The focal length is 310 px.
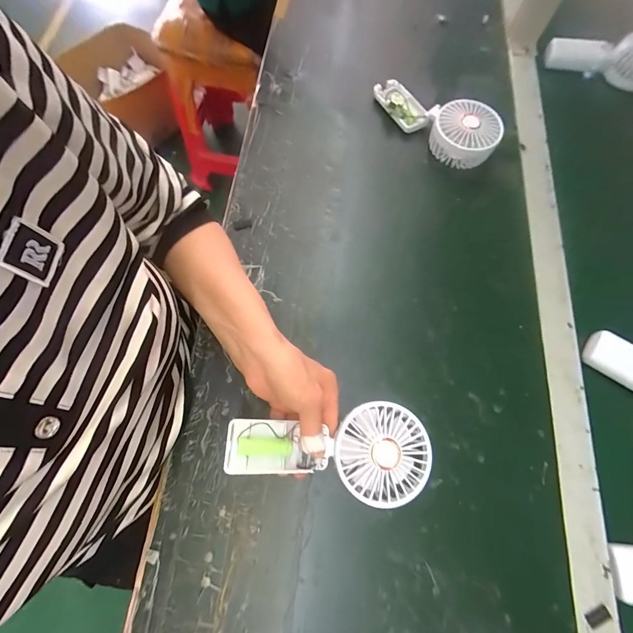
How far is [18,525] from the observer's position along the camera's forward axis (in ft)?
0.56

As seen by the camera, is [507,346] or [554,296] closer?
[507,346]

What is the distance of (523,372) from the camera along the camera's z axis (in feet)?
1.13

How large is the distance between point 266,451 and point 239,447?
24 millimetres

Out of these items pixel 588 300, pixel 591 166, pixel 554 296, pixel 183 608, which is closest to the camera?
pixel 183 608

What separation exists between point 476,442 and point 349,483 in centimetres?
14.9

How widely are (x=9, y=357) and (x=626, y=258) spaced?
0.87 metres

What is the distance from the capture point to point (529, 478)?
312mm

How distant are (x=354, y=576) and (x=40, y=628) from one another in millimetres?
1205

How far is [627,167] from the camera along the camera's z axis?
52.7 centimetres

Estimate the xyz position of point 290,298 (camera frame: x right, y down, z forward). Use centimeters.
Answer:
(-3.0, -2.1, 36.4)

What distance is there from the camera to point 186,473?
0.30 meters

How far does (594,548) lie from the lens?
29.6 centimetres

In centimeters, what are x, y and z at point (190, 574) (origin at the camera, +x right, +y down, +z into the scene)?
(-11.3, 23.3, 28.1)

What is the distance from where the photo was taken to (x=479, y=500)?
0.999 ft

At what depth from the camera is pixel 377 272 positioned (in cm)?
38.3

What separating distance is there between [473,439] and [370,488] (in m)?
0.13

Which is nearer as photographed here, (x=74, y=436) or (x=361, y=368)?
(x=74, y=436)

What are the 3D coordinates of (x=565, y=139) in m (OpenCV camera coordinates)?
(0.444, -0.315, 0.554)

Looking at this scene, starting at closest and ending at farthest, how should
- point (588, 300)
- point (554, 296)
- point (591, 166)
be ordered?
point (554, 296) → point (591, 166) → point (588, 300)

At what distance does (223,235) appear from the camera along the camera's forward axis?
33.7cm

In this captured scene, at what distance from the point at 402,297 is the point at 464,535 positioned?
0.804ft

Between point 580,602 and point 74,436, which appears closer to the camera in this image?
point 74,436
